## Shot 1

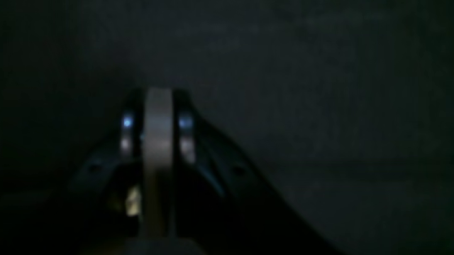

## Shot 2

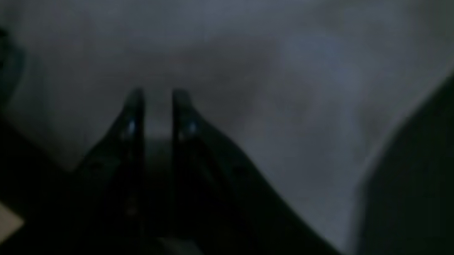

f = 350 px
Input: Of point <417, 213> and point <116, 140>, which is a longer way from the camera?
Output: Point <417, 213>
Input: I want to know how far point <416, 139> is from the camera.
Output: 5.8 inches
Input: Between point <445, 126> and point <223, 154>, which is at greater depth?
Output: Point <445, 126>
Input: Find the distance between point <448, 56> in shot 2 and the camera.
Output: 5.8 inches
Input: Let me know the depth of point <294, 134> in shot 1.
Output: 7.0 inches
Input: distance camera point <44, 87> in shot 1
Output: 6.7 inches
